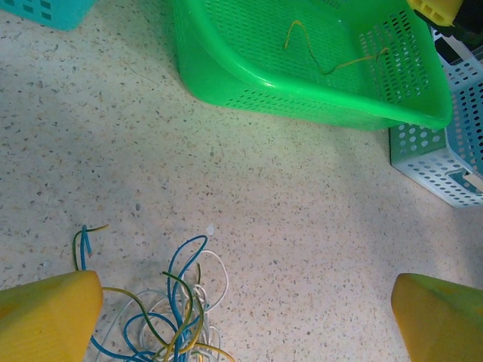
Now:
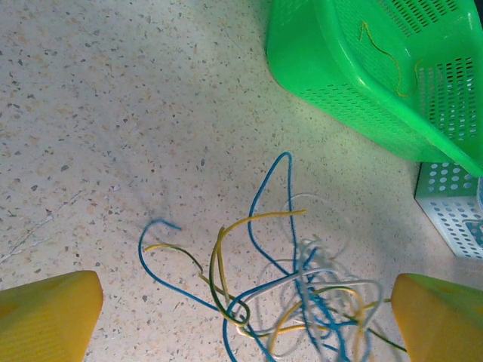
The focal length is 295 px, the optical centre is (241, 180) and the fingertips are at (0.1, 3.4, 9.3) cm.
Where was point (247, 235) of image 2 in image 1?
[208, 264]
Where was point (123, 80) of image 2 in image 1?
[26, 154]
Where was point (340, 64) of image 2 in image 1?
[239, 77]
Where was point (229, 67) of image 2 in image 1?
[144, 102]
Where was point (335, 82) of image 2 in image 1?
[248, 87]
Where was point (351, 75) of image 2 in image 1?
[254, 82]
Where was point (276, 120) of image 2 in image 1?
[211, 138]
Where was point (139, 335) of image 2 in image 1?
out of view
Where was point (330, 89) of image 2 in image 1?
[249, 93]
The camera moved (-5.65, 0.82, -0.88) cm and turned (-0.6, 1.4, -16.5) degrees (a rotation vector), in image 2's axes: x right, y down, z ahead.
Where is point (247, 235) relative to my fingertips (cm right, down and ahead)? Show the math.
Match in image 1: (208, 264)
Lens distortion: small
Corrected for the turn = (208, 264) rotated by (0.6, -1.4, 16.5) degrees = (179, 247)
Parallax in x = 179 - 247 = -68 px
Pixels from centre = 179 - 241 = -62 px
Depth = (focal length * move right - pixels from centre * move ahead) / parallax = (295 * (-5.65) - (-62) * (-0.88)) / (-68) = (-1666.75 - 54.56) / (-68) = -1721.31 / (-68) = 25.3 cm
Right of the camera = (x - centre x) * depth / focal length = (247 - 241) * 25.3 / 295 = 0.5 cm
Down from the camera = (y - centre y) * depth / focal length = (235 - 180) * 25.3 / 295 = 4.7 cm
Offset = (right, down, depth) - fingertips = (0.5, 4.7, 25.3) - (0.1, 3.4, 9.3) = (0.4, 1.3, 16.0) cm
Between the fingers? no
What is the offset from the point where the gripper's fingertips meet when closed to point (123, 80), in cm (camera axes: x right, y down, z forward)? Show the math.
Match in image 1: (26, 154)
Lens distortion: small
Corrected for the turn = (26, 154) rotated by (0.6, -1.4, 16.5) degrees = (32, 88)
Parallax in x = 32 - 123 = -91 px
Pixels from centre = 32 - 241 = -209 px
Depth = (focal length * move right - pixels from centre * move ahead) / parallax = (295 * (-5.65) - (-209) * (-0.88)) / (-91) = (-1666.75 - 183.92) / (-91) = -1850.67 / (-91) = 20.3 cm
Right of the camera = (x - centre x) * depth / focal length = (123 - 241) * 20.3 / 295 = -8.1 cm
Down from the camera = (y - centre y) * depth / focal length = (80 - 180) * 20.3 / 295 = -6.9 cm
Offset = (right, down, depth) - fingertips = (-8.1, -6.9, 20.3) - (0.1, 3.4, 9.3) = (-8.2, -10.3, 11.0) cm
Between the fingers? no
